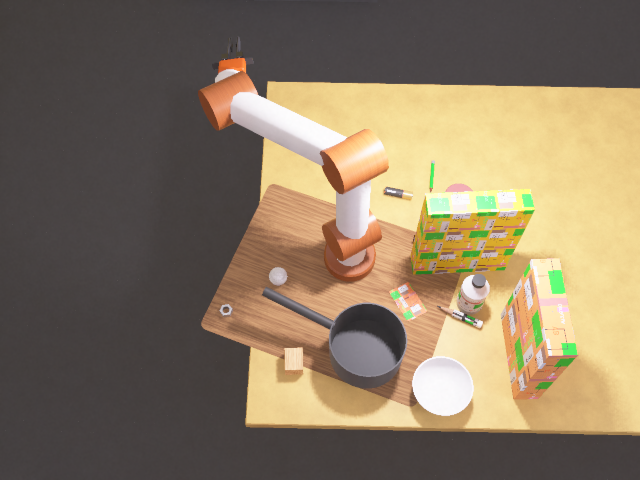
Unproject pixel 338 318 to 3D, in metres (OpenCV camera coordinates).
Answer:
(0.041, 0.173, 1.714)

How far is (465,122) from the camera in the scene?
206.1 centimetres

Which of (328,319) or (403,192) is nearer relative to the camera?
(328,319)

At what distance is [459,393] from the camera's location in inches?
67.45

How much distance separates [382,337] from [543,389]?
0.368 m

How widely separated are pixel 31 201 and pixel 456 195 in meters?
1.725

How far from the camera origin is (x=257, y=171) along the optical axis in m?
2.806

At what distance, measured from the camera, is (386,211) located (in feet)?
6.350

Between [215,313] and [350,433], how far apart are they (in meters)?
0.781

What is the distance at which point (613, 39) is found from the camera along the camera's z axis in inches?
121.95

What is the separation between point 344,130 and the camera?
2048mm

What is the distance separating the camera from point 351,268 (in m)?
1.824

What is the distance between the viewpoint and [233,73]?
166.8 centimetres

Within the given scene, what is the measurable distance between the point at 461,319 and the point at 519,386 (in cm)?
20.9

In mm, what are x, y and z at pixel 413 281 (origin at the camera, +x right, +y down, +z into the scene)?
(222, 99, 1848)

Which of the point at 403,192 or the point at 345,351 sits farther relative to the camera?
the point at 403,192

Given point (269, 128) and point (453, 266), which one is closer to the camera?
point (269, 128)
